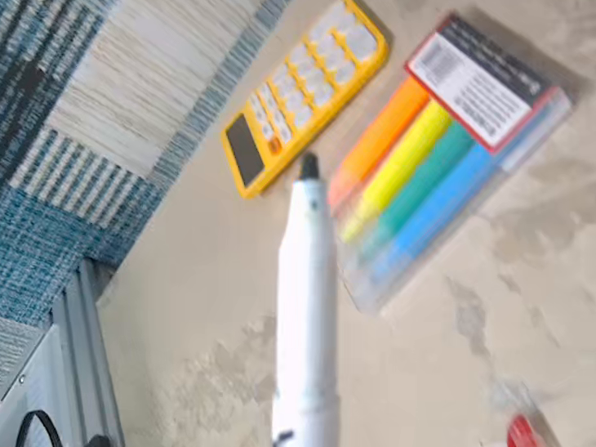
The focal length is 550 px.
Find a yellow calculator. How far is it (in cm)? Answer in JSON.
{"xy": [340, 53], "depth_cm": 37.9}
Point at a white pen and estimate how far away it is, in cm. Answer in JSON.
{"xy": [308, 254], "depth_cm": 7.7}
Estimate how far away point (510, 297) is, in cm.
24.7
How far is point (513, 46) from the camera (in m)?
0.29
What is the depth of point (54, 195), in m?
0.56
